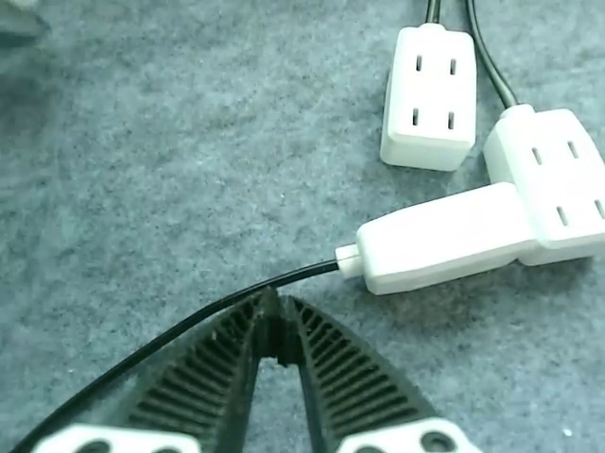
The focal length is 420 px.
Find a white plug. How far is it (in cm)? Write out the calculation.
Position in the image: (429, 122)
Edges: (425, 168), (439, 25)
Size in the image = √((439 - 425)² + (168 - 25)²) = 144 px
True size ≈ 5.4 cm
Distance from the camera = focal length · true size / size in the image = 420 · 5.4 / 144 = 15.8 cm
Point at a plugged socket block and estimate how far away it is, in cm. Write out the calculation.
Position in the image: (543, 151)
Edges: (536, 113), (560, 260)
Size in the image = √((560 - 536)² + (260 - 113)²) = 149 px
True size ≈ 5.0 cm
Distance from the camera = focal length · true size / size in the image = 420 · 5.0 / 149 = 14.1 cm
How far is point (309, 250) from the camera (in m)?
0.151
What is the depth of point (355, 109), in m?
0.169
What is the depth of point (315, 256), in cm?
15.1
